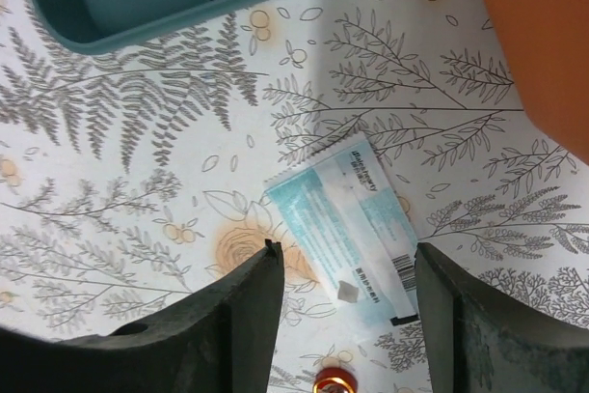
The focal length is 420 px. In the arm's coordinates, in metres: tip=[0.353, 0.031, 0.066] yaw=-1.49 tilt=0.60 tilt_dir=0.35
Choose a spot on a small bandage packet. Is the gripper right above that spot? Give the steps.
Small bandage packet: at (331, 194)
Going straight down, the gripper lands at: (372, 201)
Gap right in the picture ≈ -0.021 m
Gap up in the picture ≈ 0.002 m
Picture right, in the arm's axes = (cos(yaw), sin(yaw)) = (cos(-1.49), sin(-1.49)) = (0.081, -0.997)
Picture up, in the arm's axes = (-sin(yaw), cos(yaw)) = (0.997, 0.081)
Move = gap right × picture right + gap up × picture up = -0.021 × (0.081, -0.997) + 0.002 × (0.997, 0.081) = (0.000, 0.021) m
New position = tip + move = (0.353, 0.031) + (0.000, 0.021) = (0.353, 0.052) m
Length of the move = √(0.000² + 0.021²) = 0.021 m
Lined up (within 0.02 m)? 0.021 ≥ 0.02, so no
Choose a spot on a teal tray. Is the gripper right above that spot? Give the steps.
Teal tray: at (110, 6)
Going straight down, the gripper lands at: (372, 201)
Gap right in the picture ≈ -0.127 m
Gap up in the picture ≈ 0.092 m
Picture right, in the arm's axes = (cos(yaw), sin(yaw)) = (cos(-1.49), sin(-1.49)) = (0.081, -0.997)
Picture up, in the arm's axes = (-sin(yaw), cos(yaw)) = (0.997, 0.081)
Move = gap right × picture right + gap up × picture up = -0.127 × (0.081, -0.997) + 0.092 × (0.997, 0.081) = (0.081, 0.134) m
New position = tip + move = (0.353, 0.031) + (0.081, 0.134) = (0.434, 0.165) m
Length of the move = √(0.081² + 0.134²) = 0.157 m
Lined up (within 0.02 m)? 0.157 ≥ 0.02, so no
